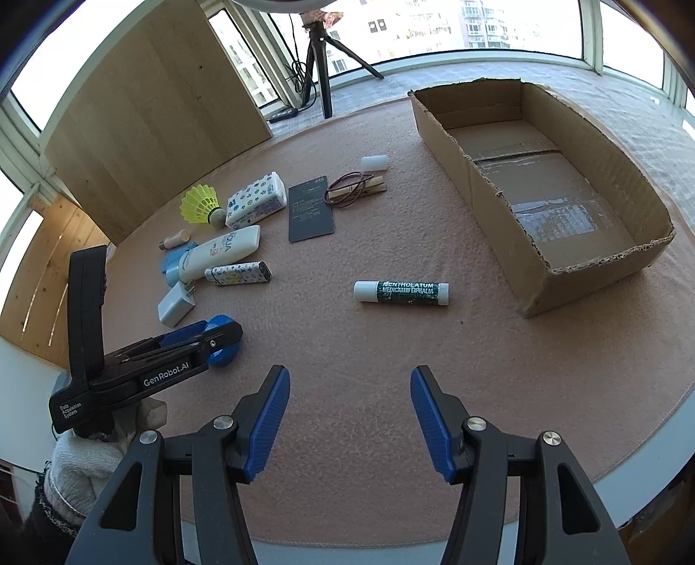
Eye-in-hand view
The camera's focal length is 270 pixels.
What distance is the lip balm at x=401, y=292 from the camera at, in cm?
roughly 18.7 cm

dist the cardboard box at x=543, y=278 to the lip balm at x=401, y=292, in cm?
roughly 9.8 cm

Could you estimate how far the spot at pixel x=551, y=134 is from the camera, in cm?
roughly 20.2 cm

Give me the range from the camera to the spot at pixel x=423, y=257. Measure in cm.
roughly 20.8 cm

Given the cardboard box at x=543, y=278 and the spot at pixel x=291, y=118, return the one closer to the camera.
the cardboard box at x=543, y=278

Now find how far the spot at pixel x=243, y=438 is from the spot at pixel x=551, y=134. Measure in cm.
roughly 38.6 cm

camera to the spot at pixel x=239, y=216 distance pls
Measure in cm.
roughly 28.3 cm

